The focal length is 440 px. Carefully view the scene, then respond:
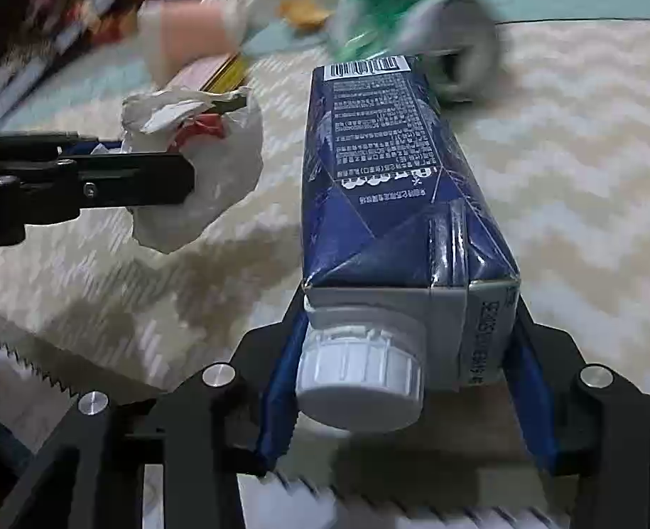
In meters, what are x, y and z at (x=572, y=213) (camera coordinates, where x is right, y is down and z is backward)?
(0.095, -0.017, -0.149)

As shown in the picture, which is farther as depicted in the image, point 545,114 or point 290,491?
point 545,114

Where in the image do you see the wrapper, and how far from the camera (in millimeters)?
[215, 167], 164 millimeters

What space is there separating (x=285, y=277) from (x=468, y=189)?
0.330ft

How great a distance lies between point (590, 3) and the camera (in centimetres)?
23.9

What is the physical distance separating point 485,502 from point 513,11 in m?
0.316

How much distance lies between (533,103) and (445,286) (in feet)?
0.524

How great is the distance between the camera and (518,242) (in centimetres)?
15.1

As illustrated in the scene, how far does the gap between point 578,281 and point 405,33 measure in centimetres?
13.7

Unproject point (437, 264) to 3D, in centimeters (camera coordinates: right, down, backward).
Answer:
(2.3, 0.0, -8.7)

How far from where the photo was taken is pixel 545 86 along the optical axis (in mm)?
197

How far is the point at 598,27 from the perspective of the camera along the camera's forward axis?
0.711ft

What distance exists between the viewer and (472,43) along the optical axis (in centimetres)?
19.4

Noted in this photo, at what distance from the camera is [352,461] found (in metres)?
0.129

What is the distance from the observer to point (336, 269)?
0.299 ft

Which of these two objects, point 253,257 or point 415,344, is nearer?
point 415,344

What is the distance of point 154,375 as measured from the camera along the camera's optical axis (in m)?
0.178

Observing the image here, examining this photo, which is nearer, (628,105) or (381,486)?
(381,486)
